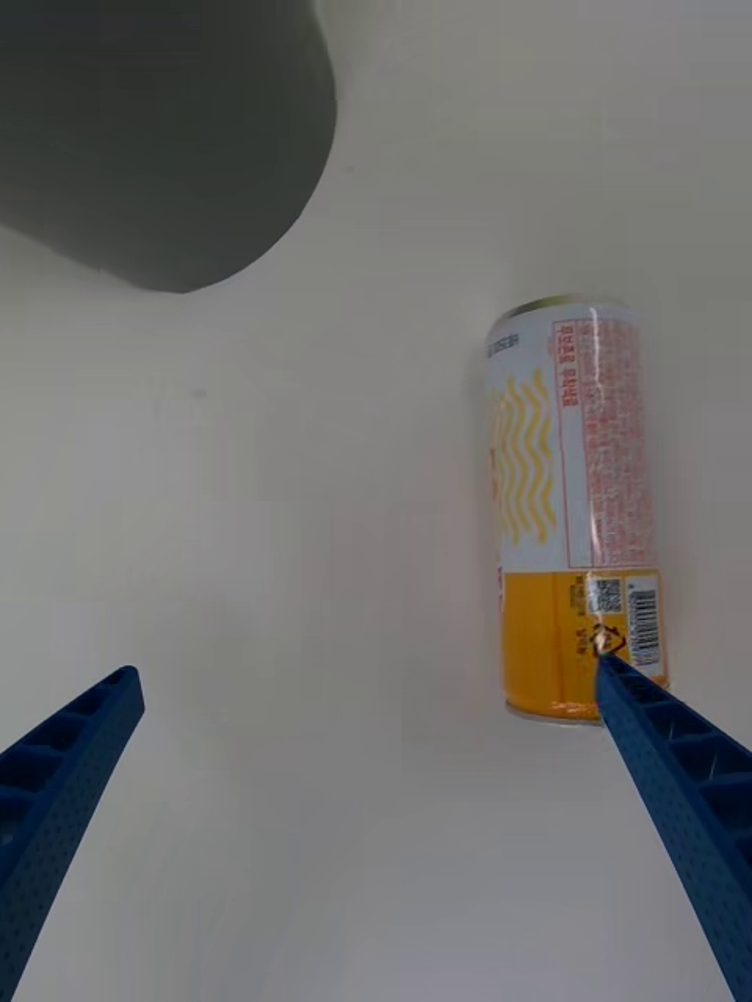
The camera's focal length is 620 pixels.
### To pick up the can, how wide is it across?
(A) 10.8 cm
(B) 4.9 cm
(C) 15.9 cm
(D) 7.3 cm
B

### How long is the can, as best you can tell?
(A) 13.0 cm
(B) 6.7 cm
A

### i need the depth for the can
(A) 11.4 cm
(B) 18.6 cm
B

